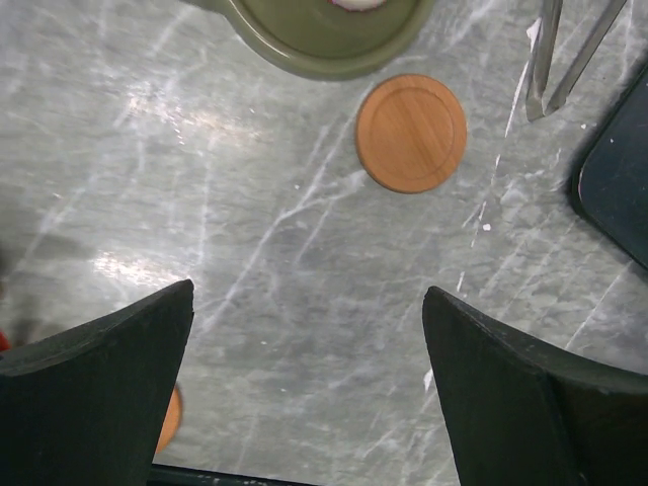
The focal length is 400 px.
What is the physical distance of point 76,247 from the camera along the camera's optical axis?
0.283 meters

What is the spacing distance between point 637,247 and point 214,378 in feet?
1.298

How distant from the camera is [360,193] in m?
0.313

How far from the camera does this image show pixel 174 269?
29.7cm

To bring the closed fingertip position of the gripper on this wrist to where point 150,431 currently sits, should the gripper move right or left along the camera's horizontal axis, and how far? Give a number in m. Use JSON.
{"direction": "left", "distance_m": 0.044}

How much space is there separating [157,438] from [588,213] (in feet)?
1.186

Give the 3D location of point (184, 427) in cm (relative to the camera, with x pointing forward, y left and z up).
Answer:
(31.6, 11.1, -14.6)

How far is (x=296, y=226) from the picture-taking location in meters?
0.308

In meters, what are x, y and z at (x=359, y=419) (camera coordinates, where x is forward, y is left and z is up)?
(0.341, -0.032, -0.150)

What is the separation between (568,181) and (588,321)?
133 mm

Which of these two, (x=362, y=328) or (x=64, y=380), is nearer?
(x=64, y=380)

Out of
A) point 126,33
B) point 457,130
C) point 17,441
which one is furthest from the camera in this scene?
point 457,130

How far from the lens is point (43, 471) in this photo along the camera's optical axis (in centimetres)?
7.3

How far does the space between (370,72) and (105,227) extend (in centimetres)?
22.6

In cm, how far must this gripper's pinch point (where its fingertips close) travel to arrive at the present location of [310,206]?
16.5

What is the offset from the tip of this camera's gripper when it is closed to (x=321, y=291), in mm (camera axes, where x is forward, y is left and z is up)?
(169, -5, -19)

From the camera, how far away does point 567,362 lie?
7.7 cm

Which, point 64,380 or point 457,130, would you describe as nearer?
point 64,380

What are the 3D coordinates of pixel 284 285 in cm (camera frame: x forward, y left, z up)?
(31.3, 3.0, -3.1)

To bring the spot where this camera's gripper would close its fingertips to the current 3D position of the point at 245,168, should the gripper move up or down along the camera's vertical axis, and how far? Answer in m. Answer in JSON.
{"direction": "up", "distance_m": 0.075}

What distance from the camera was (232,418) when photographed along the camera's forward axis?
1.055 feet

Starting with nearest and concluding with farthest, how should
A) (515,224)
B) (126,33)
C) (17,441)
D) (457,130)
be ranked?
(17,441)
(126,33)
(457,130)
(515,224)

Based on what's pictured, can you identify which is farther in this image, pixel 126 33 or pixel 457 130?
pixel 457 130

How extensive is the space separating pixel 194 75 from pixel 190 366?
0.715 feet

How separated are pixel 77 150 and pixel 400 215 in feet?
0.796

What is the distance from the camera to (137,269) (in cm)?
29.3

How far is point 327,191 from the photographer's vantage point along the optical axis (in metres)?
0.308
